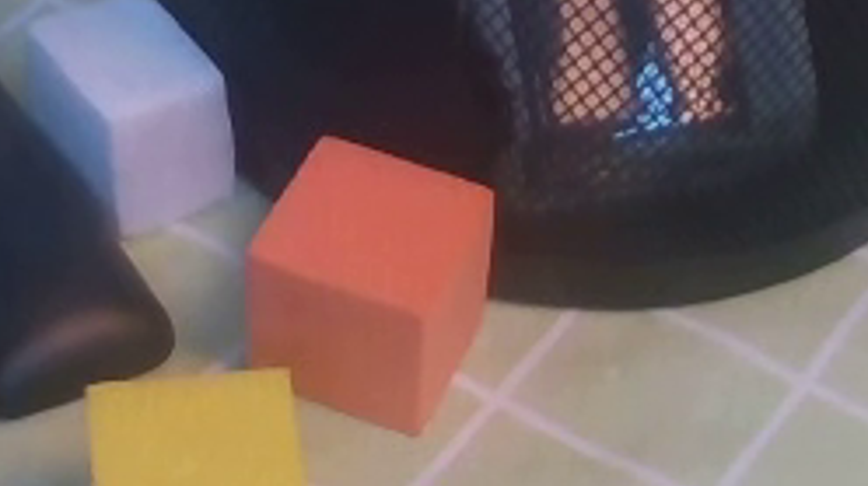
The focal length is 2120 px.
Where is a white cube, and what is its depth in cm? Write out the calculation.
Pixel: (131, 99)
Opposite edges: (84, 8), (187, 214)
Apparent span = √((187 - 84)² + (214 - 8)²) = 230 px
Physical span ≈ 4.5 cm
Depth = focal length · physical span / apparent span = 2120 · 4.5 / 230 = 41.5 cm
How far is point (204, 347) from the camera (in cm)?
42.3
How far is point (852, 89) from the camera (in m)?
0.430
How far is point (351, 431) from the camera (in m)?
0.415
